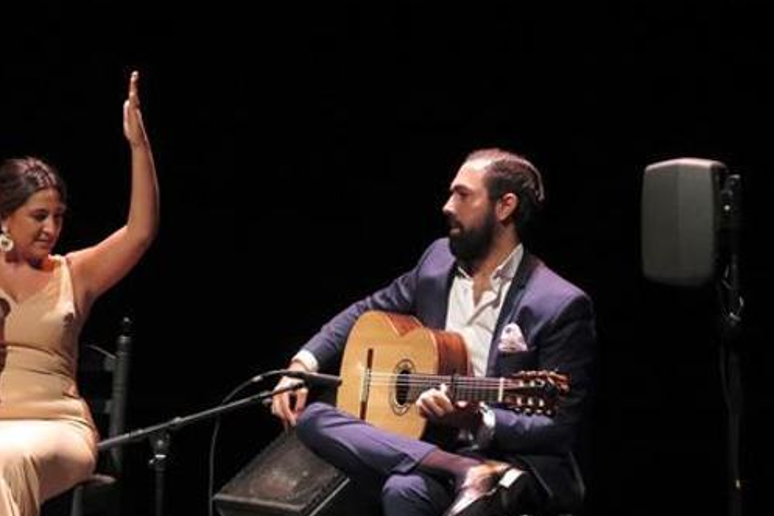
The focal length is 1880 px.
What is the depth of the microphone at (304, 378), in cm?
467.2
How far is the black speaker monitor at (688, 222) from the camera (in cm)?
452.7
